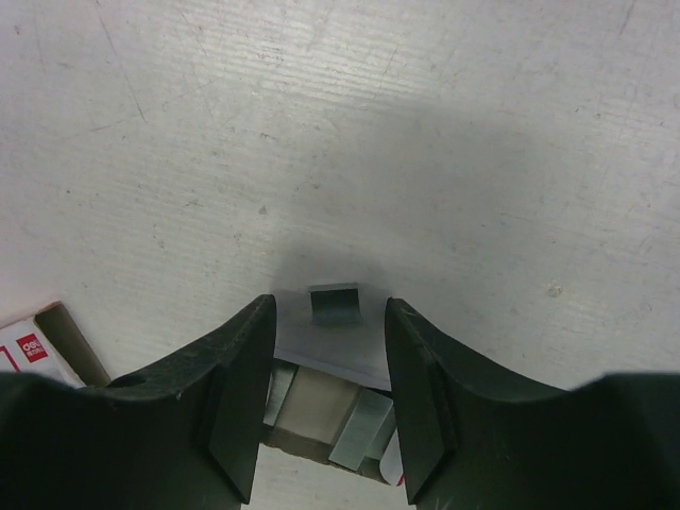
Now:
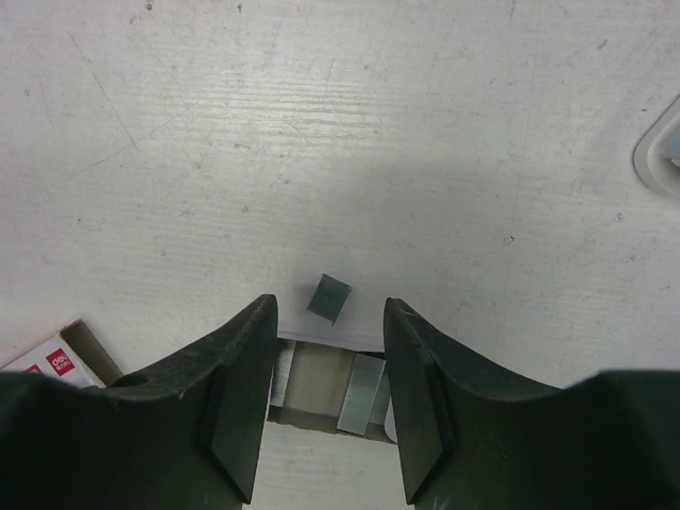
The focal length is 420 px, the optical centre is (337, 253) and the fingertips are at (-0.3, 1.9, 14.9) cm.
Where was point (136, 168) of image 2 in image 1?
[141, 142]
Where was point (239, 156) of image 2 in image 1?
[264, 148]
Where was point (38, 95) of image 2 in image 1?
[31, 35]
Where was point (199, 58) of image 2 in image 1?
[232, 22]
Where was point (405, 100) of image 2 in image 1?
[471, 114]
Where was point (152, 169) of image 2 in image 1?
[160, 147]
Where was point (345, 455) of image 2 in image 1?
[332, 482]
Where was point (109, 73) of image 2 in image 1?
[121, 23]
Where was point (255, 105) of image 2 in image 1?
[292, 91]
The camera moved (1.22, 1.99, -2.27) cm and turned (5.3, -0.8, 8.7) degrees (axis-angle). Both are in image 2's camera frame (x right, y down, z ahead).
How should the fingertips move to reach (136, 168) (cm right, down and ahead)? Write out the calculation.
In image 1: (141, 142)
Lens distortion: small
Without the rotation = (141, 142) rotated by (-5.3, 0.8, -8.7) degrees = (140, 213)
Shift in y = 213 - 168 = 45 px
Pixels from centre = 213 - 253 = -40 px
Depth = (focal length · move down - pixels from centre · move ahead) / shift = (420 · 1.99 - (-40) · (-2.27)) / 45 = (835.8 - 90.8) / 45 = 745 / 45 = 16.6 cm
Right of the camera = (x - centre x) · depth / focal length = (136 - 337) · 16.6 / 420 = -7.9 cm
Down from the camera = (y - centre y) · depth / focal length = (168 - 253) · 16.6 / 420 = -3.4 cm
From the fingertips = (right, down, depth) - fingertips = (-7.9, -3.4, 16.6) - (-0.3, 1.9, 14.9) = (-7.6, -5.3, 1.7) cm
If I closed now, would that point be between the fingertips? no
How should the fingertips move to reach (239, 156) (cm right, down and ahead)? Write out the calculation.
In image 1: (264, 148)
Lens distortion: small
Without the rotation = (264, 148) rotated by (-5.3, 0.8, -8.7) degrees = (259, 200)
Shift in y = 200 - 156 = 44 px
Pixels from centre = 200 - 253 = -53 px
Depth = (focal length · move down - pixels from centre · move ahead) / shift = (420 · 1.99 - (-53) · (-2.27)) / 44 = (835.8 - 120.31) / 44 = 715.49 / 44 = 16.3 cm
Right of the camera = (x - centre x) · depth / focal length = (239 - 337) · 16.3 / 420 = -3.8 cm
Down from the camera = (y - centre y) · depth / focal length = (156 - 253) · 16.3 / 420 = -3.8 cm
From the fingertips = (right, down, depth) - fingertips = (-3.8, -3.8, 16.3) - (-0.3, 1.9, 14.9) = (-3.5, -5.7, 1.4) cm
If I closed now, would that point be between the fingertips? no
